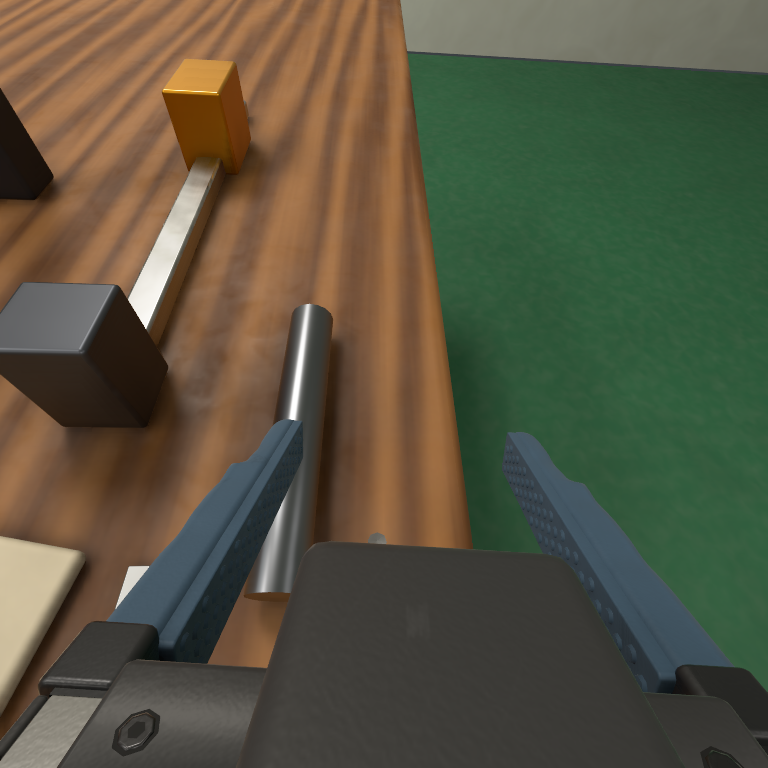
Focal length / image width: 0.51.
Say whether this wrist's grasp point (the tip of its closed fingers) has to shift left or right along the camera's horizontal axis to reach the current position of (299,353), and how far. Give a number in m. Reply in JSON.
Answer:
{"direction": "left", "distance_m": 0.061}

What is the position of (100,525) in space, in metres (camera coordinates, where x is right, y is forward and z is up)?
(-0.153, 0.222, -0.076)

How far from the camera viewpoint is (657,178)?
209.2 cm

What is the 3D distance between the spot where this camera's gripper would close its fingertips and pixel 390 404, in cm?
11.0

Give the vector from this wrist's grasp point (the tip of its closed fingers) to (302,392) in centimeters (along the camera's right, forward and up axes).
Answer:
(-5.6, 7.6, 2.0)

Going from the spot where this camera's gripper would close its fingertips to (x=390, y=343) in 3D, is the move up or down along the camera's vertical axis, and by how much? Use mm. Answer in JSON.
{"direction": "up", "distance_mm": 55}

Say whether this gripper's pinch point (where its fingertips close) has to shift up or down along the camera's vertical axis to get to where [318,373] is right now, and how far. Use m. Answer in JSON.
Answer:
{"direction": "up", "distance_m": 0.031}

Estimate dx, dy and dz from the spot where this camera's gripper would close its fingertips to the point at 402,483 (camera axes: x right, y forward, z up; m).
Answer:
(0.003, 0.078, -0.035)

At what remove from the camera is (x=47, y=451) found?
0.803 feet

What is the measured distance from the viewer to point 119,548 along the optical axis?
8.50 inches

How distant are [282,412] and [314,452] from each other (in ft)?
0.101

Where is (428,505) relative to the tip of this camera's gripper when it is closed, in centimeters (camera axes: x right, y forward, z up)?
(1.8, 7.1, -4.6)

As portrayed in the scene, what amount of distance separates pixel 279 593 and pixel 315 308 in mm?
176

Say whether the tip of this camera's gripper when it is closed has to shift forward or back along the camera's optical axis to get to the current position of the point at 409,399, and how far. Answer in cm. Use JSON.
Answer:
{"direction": "forward", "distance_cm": 11.3}

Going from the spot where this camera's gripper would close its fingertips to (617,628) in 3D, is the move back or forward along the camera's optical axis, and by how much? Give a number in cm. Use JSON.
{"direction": "back", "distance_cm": 8.6}

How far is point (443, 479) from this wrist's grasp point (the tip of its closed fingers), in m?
0.092

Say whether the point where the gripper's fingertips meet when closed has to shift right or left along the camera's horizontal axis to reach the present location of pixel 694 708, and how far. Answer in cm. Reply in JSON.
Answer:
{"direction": "right", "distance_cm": 3.2}

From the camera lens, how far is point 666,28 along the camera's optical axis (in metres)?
2.889

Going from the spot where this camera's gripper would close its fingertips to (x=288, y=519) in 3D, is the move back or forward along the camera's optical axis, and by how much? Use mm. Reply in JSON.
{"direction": "forward", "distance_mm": 34}
